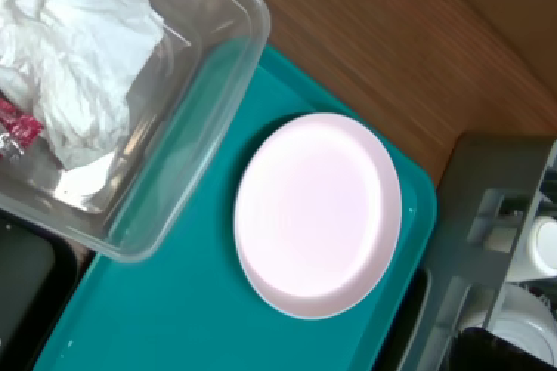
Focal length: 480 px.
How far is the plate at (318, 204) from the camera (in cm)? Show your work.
True span ≈ 18.8 cm
Opposite edges: (318, 114), (318, 318)
Apparent span = 318 − 114 = 204 px
Distance from the camera = focal length × true span / apparent span = 480 × 18.8 / 204 = 44.2 cm
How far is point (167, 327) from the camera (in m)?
0.40
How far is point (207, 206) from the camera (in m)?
0.41
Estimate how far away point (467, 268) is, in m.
0.46
